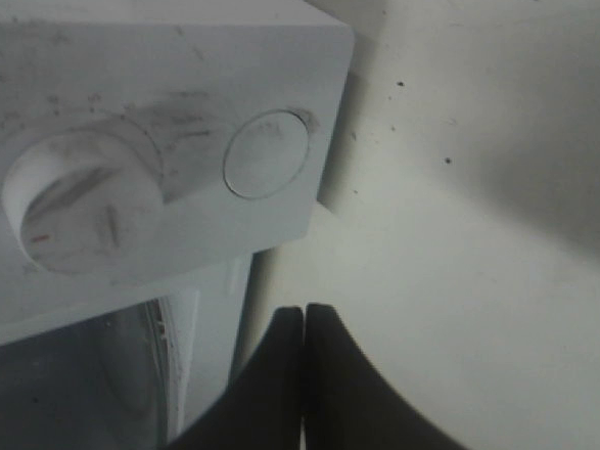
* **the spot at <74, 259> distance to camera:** 0.137 m
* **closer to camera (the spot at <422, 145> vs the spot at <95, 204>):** the spot at <95, 204>
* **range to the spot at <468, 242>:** 0.175 m
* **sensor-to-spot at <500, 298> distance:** 0.170 m
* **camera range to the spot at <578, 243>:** 0.145 m
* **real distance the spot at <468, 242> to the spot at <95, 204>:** 0.119 m
